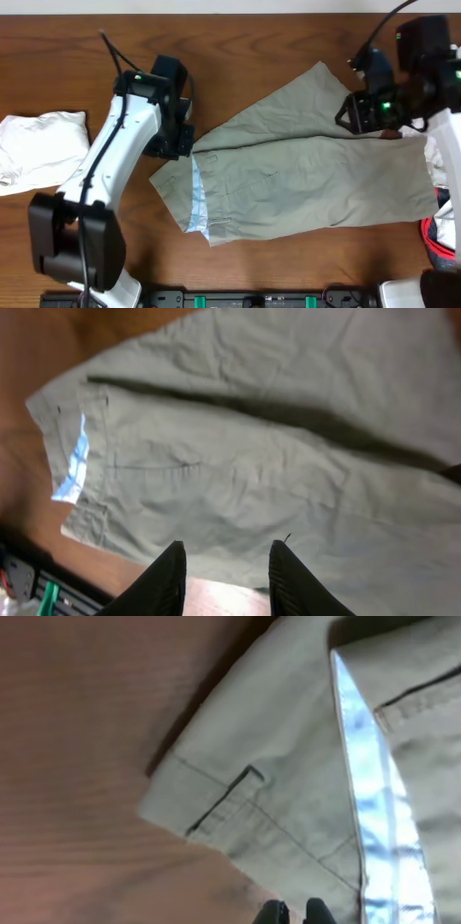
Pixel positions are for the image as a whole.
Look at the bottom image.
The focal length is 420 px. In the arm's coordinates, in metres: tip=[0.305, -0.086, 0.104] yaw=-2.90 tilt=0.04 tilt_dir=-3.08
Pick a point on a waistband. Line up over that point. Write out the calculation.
Waistband: at (383, 836)
Going straight down, the gripper lands at: (276, 749)
Gap right in the picture ≈ 0.052 m
Gap up in the picture ≈ -0.047 m
Picture right, in the arm's axes = (cos(yaw), sin(yaw)) = (cos(-2.90), sin(-2.90)) = (-0.971, -0.239)
Picture up, in the arm's axes = (-sin(yaw), cos(yaw)) = (0.239, -0.971)
Move = gap right × picture right + gap up × picture up = 0.052 × (-0.971, -0.239) + (-0.047) × (0.239, -0.971) = (-0.062, 0.033) m
New position = tip + move = (0.305, -0.086) + (-0.062, 0.033) = (0.243, -0.053) m
Length of the move = √((-0.062)² + 0.033²) = 0.070 m
Lined up before moving (within 0.02 m)? 0.070 ≥ 0.02, so no
